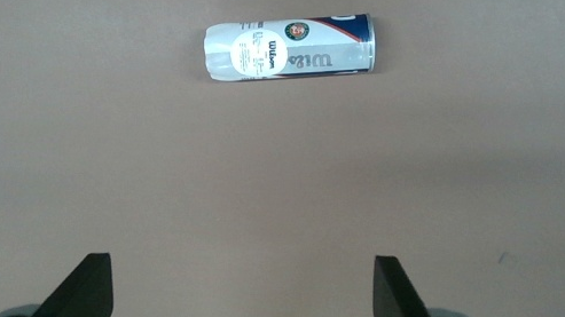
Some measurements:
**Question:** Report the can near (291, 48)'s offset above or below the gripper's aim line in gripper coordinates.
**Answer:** Move the gripper 4.1 inches up.

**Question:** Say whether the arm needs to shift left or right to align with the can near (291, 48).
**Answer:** My answer: right.

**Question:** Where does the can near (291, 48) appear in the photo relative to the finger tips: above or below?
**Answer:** The can near (291, 48) appears above the finger tips in the photo.

